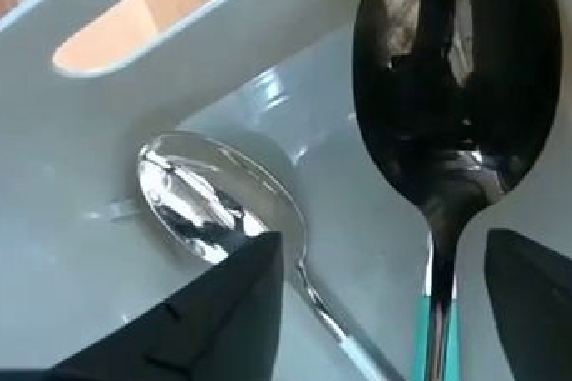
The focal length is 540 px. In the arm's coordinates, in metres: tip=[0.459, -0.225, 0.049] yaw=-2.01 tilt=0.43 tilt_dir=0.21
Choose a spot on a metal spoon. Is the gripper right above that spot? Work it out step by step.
Metal spoon: at (456, 49)
Going straight down, the gripper lands at: (425, 232)
Error right in the image ≈ 0.011 m
Error up in the image ≈ 0.043 m
Image right, in the arm's axes = (cos(yaw), sin(yaw)) = (cos(-2.01), sin(-2.01)) = (-0.425, -0.905)
Image up, in the arm's axes = (-sin(yaw), cos(yaw)) = (0.905, -0.425)
Move = error right * image right + error up * image up = 0.011 * (-0.425, -0.905) + 0.043 * (0.905, -0.425) = (0.034, -0.028) m
Target = tip + move = (0.459, -0.225) + (0.034, -0.028) = (0.493, -0.253) m
Length of the move = sqrt(0.034^2 + (-0.028)^2) = 0.044 m
Lined up (within 0.02 m)? 0.044 >= 0.02, so no
